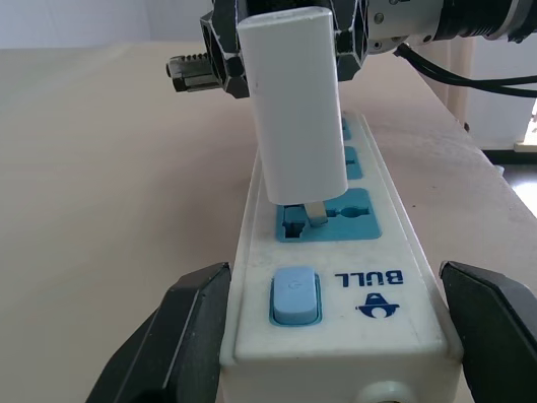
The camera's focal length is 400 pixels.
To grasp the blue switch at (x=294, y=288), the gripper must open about 0.5 inches.
